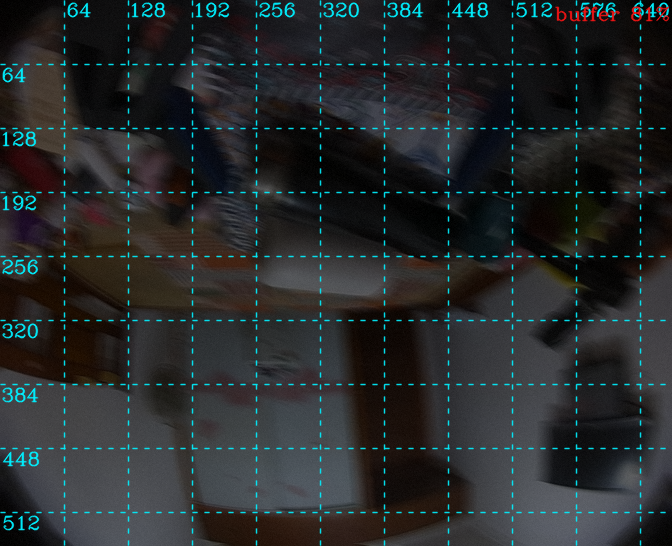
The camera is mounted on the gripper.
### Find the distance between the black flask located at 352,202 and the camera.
16.9 cm.

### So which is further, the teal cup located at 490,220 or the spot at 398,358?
The spot at 398,358.

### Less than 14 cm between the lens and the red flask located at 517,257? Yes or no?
No.

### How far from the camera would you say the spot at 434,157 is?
20.3 cm.

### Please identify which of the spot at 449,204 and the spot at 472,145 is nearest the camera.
The spot at 472,145.

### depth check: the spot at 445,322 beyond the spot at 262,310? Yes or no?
Yes.

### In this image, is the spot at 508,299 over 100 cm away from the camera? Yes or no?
Yes.

